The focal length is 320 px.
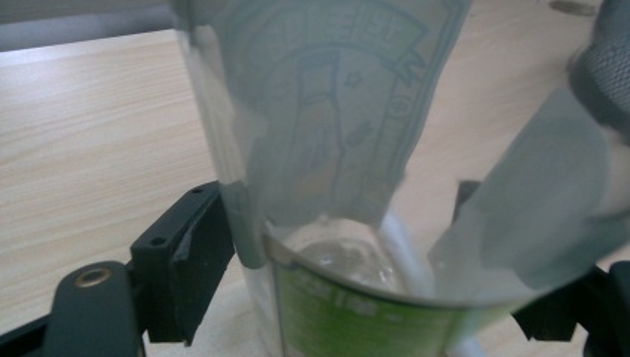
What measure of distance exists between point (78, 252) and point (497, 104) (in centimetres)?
25.2

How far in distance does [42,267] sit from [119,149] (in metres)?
0.07

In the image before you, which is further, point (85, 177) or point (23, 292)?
point (85, 177)

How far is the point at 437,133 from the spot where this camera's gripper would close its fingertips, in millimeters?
110

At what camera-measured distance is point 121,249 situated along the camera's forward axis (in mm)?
137

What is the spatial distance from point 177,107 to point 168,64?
5.0 centimetres

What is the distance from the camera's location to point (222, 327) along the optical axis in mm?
120

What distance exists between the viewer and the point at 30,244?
136 mm

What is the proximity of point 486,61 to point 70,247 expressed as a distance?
0.29 m

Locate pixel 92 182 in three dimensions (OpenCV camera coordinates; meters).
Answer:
(-0.109, 0.002, 0.158)

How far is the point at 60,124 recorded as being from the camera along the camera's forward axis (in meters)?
0.18

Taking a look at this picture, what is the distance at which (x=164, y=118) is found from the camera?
0.622 ft

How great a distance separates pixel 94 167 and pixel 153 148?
0.097 feet

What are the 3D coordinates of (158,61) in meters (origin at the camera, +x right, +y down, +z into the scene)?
(-0.110, -0.082, 0.226)

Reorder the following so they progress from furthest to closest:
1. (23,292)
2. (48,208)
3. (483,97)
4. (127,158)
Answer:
(483,97)
(127,158)
(48,208)
(23,292)

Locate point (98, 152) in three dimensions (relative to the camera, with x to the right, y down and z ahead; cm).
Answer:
(-11.4, -1.4, 17.0)

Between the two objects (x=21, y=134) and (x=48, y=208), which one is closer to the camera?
(x=48, y=208)

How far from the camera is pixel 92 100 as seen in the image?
0.20m

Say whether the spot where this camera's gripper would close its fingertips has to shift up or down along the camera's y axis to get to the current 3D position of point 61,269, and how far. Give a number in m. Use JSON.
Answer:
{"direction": "down", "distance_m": 0.031}

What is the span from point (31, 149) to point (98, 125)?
0.03 meters

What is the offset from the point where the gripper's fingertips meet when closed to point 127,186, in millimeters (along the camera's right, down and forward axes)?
(-102, -2, 45)

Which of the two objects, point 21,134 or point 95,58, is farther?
point 95,58

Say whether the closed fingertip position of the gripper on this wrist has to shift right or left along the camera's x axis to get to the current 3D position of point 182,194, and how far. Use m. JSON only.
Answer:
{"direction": "left", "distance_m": 0.075}

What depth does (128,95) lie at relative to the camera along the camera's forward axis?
20.1 cm

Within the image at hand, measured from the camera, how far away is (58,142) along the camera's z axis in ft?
0.57

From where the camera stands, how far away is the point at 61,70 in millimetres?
214

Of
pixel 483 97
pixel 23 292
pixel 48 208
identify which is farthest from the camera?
pixel 483 97
